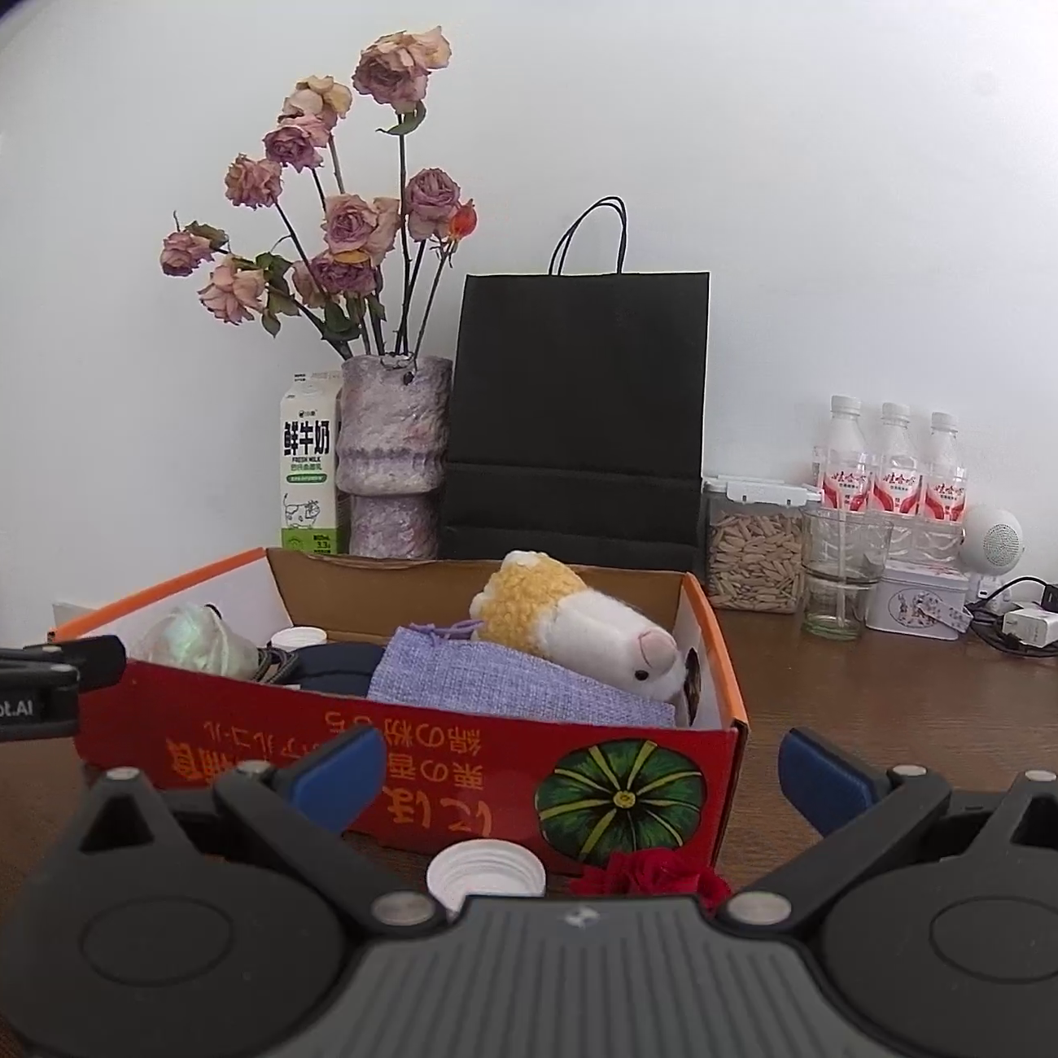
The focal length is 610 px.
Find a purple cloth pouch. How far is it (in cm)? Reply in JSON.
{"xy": [430, 670], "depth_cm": 25.9}
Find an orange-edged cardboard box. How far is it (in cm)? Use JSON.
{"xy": [571, 791], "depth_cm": 20.2}
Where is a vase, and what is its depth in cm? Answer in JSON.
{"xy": [390, 409], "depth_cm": 58.3}
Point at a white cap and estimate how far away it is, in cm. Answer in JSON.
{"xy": [485, 865], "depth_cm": 19.7}
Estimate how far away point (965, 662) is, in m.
0.46
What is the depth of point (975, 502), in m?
0.61
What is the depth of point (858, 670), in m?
0.44
